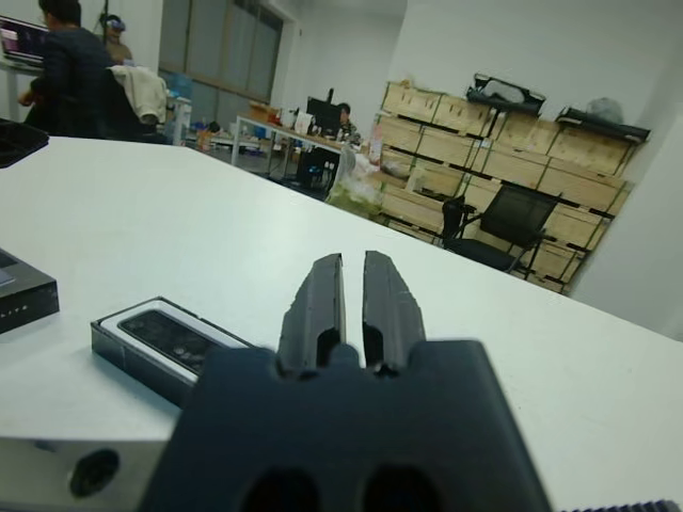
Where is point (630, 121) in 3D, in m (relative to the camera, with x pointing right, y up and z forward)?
(2.234, 1.231, 2.492)

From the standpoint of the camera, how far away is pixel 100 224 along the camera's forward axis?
354 mm

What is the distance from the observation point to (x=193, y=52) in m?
3.90

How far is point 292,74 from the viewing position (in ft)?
15.05

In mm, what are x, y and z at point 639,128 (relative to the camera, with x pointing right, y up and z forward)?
(2219, 1124, 2387)

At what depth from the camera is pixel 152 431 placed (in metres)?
0.16

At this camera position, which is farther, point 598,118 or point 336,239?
point 598,118

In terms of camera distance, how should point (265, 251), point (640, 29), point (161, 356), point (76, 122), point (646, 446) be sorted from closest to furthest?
1. point (161, 356)
2. point (646, 446)
3. point (265, 251)
4. point (76, 122)
5. point (640, 29)

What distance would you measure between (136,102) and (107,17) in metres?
1.98

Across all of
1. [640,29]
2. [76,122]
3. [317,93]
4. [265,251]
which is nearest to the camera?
[265,251]

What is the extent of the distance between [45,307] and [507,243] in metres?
2.70

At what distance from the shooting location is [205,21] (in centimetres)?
385.6

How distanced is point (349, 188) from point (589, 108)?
2.10 m

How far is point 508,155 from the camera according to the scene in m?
2.57

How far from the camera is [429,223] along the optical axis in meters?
2.75

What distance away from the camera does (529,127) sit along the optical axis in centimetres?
262.9

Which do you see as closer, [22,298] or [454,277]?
[22,298]

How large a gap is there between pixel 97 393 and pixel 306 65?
17.234ft

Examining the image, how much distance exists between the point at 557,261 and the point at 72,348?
2880 millimetres

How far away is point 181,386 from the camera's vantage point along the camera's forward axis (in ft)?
0.57

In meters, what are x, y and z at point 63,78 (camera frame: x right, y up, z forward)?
(-1.408, 0.952, 1.484)

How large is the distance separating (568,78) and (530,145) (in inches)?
24.82

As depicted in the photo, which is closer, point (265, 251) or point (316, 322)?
point (316, 322)
